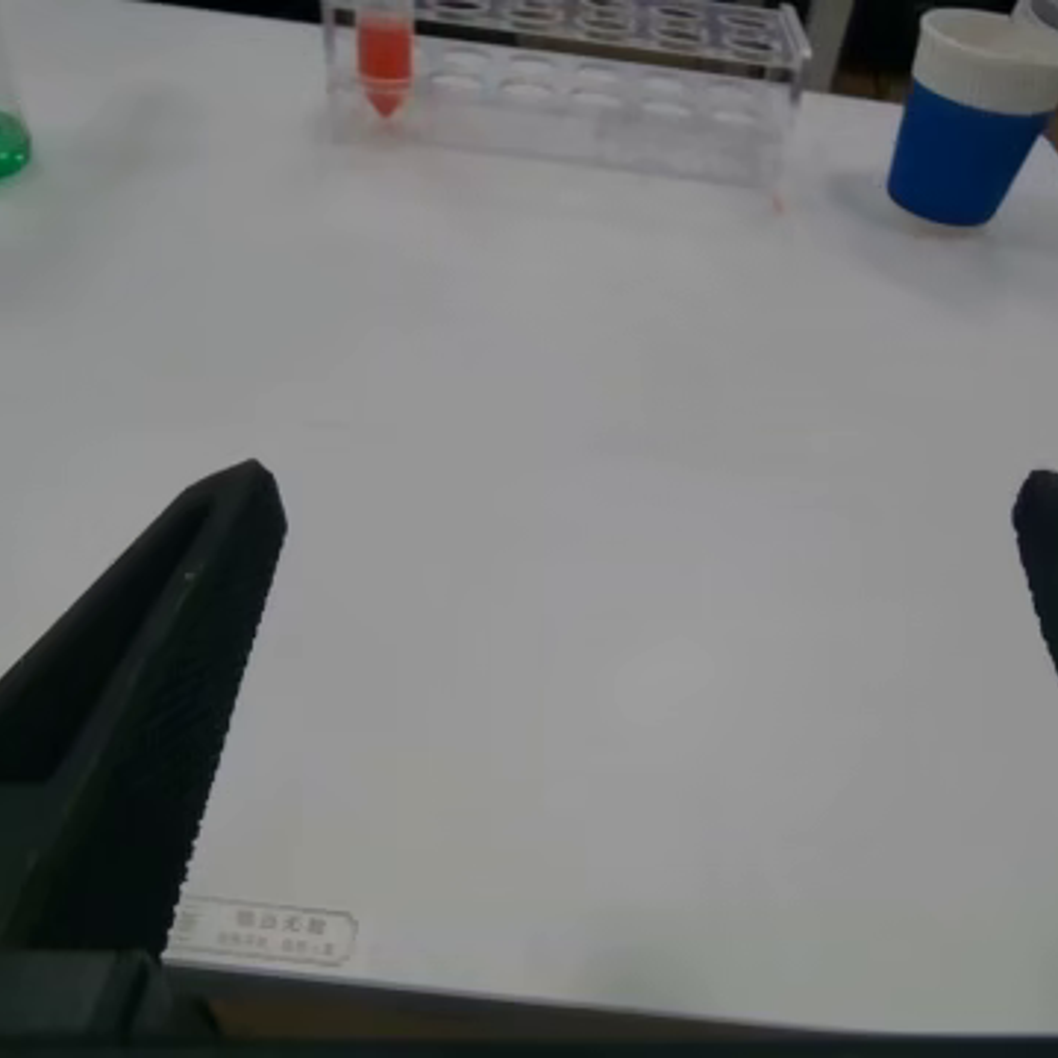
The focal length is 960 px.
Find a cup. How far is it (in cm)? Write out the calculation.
Position in the image: (991, 77)
Edges: (906, 105), (1038, 133)
Span in pixels = √((1038 − 906)² + (133 − 105)²) = 135 px
Actual span ≈ 6.4 cm
Depth = focal length × actual span ÷ span in pixels = 960 × 6.4 ÷ 135 = 45.5 cm
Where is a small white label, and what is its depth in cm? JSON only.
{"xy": [221, 927], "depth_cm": 21.4}
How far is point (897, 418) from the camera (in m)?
0.381
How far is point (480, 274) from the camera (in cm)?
42.2
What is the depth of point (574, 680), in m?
0.274
